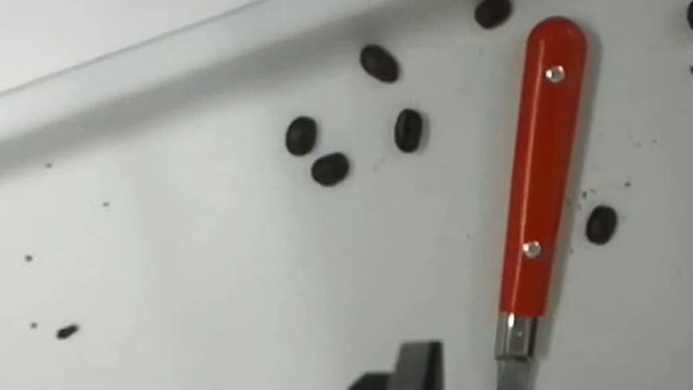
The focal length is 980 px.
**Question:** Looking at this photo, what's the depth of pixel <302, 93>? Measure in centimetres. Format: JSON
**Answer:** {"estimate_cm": 29.7}

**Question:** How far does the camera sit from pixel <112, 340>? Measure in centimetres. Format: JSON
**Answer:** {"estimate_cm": 30.9}

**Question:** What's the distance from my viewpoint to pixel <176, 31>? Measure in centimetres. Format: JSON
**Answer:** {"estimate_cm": 27.7}

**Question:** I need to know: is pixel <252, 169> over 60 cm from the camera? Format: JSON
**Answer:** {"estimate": false}

